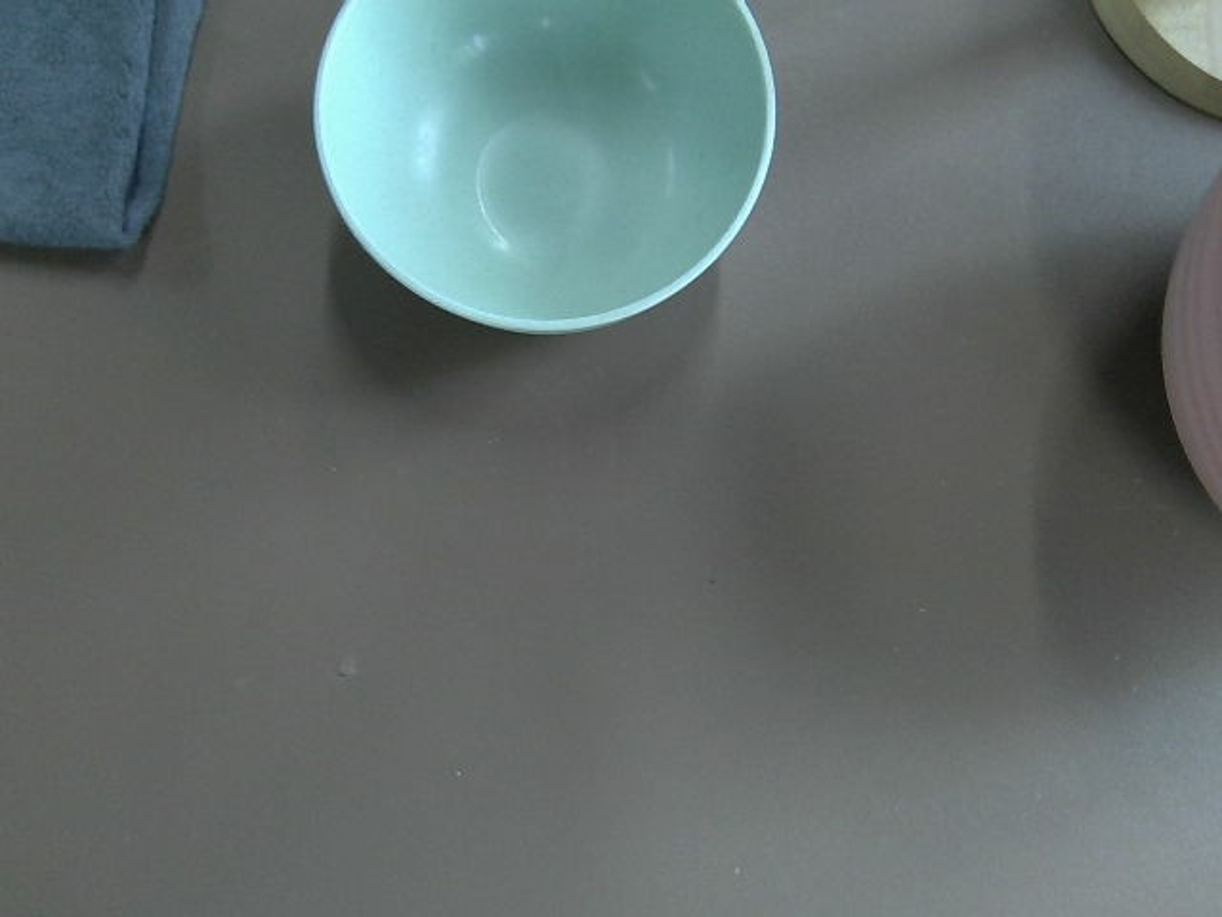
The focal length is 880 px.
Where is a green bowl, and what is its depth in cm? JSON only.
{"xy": [545, 163], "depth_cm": 30.6}
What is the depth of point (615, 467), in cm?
30.2
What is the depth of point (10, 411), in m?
0.300
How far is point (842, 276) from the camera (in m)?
0.312
